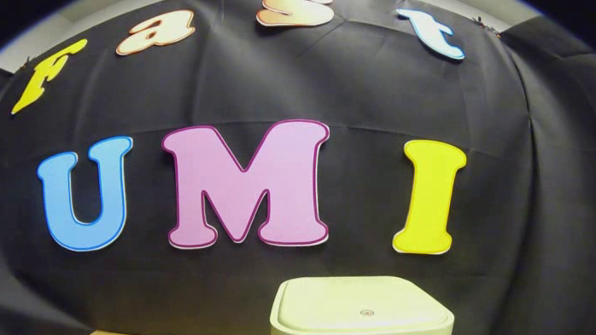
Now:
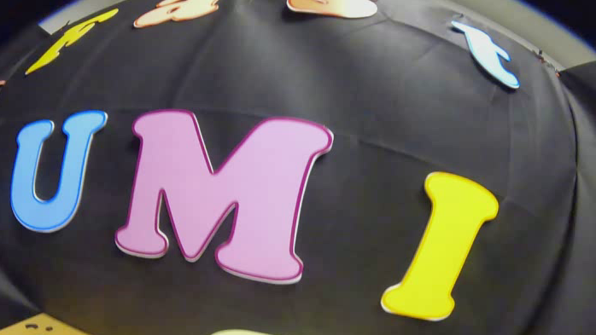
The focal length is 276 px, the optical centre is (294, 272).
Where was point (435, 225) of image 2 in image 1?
[420, 180]
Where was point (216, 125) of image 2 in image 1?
[235, 134]
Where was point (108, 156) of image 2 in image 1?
[143, 173]
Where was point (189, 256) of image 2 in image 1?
[237, 239]
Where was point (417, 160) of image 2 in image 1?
[395, 134]
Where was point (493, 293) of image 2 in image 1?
[481, 226]
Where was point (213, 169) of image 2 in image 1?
[243, 167]
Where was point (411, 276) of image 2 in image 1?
[411, 222]
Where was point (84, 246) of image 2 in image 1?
[134, 255]
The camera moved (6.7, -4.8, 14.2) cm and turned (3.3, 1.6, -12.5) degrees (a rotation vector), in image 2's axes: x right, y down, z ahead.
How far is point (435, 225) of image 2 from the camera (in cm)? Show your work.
Same point in image 1: (420, 180)
Lens distortion: too large to triangulate
Depth ≈ 44.8 cm
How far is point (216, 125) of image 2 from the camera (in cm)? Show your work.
Same point in image 1: (235, 134)
Lens distortion: too large to triangulate
Depth ≈ 41.4 cm
